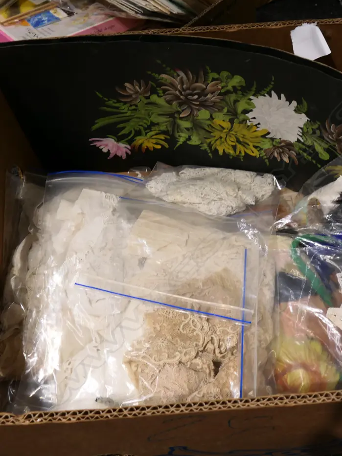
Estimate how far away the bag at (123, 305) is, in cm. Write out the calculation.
Opposite edges: (4, 288), (274, 288)
Actual span: about 26.2 cm
Span in the image = 274 - 4 = 270 px
Focal length: about 680 px
Distance from the camera = focal length * actual span / span in the image = 680 * 26.2 / 270 = 66.0 cm
